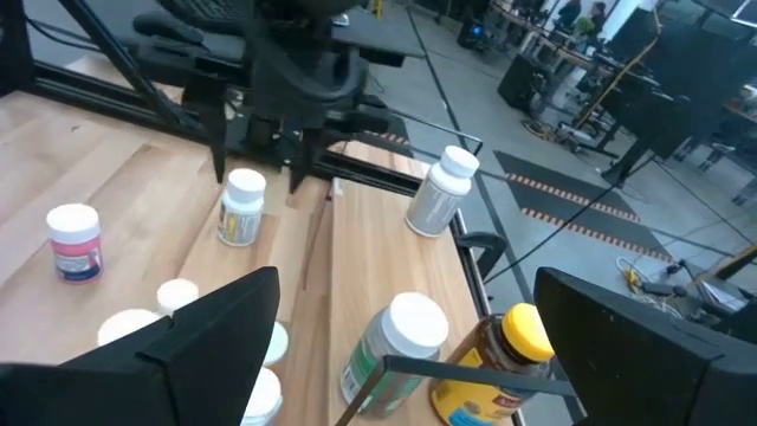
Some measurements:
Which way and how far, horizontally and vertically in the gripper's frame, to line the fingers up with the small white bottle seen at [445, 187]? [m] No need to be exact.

Right 0.09 meters, down 0.10 meters

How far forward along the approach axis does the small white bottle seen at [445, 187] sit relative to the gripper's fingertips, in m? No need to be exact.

~0.42 meters

